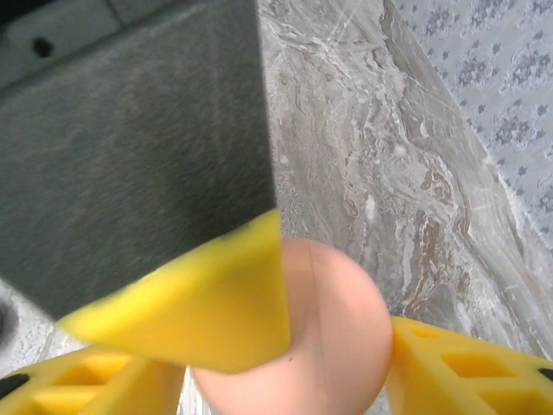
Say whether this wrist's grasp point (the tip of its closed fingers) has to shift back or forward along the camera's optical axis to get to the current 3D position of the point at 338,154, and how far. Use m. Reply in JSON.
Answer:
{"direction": "forward", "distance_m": 0.318}

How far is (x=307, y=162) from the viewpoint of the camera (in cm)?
39.0

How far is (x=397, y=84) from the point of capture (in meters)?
0.515

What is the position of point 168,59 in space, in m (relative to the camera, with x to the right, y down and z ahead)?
(-0.012, -0.016, 0.036)

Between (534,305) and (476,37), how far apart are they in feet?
1.311

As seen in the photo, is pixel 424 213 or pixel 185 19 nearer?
pixel 185 19

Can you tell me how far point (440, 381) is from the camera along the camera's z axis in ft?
0.198

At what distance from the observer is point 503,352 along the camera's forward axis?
0.227 feet

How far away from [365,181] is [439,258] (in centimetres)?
12.4

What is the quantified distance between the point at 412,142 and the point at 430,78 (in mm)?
165

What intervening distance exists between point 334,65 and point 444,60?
225 millimetres

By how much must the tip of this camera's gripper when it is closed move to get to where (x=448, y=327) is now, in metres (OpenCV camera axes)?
(0.178, 0.091, 0.260)

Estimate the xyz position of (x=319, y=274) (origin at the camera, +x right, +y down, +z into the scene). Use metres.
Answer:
(0.010, 0.016, 0.080)

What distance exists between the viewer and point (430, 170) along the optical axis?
0.452 m

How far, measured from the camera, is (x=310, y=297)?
7.8 centimetres

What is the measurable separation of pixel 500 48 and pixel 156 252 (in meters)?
0.610

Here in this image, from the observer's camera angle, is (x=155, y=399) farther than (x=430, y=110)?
No

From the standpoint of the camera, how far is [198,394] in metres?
0.259

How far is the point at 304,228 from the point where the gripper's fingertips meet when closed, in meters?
0.259

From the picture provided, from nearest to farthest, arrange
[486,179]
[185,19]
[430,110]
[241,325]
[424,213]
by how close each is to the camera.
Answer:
[185,19] → [241,325] → [424,213] → [486,179] → [430,110]

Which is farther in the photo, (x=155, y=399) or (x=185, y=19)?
(x=155, y=399)

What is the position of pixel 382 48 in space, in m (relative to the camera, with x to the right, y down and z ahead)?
(0.169, -0.257, 0.545)

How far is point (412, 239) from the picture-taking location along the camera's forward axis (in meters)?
0.390

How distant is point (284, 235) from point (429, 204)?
0.671ft

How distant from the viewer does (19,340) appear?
0.779 ft

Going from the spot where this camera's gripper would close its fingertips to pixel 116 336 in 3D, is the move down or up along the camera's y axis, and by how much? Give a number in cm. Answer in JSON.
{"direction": "up", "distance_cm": 1.7}

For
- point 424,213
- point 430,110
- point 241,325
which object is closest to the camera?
point 241,325
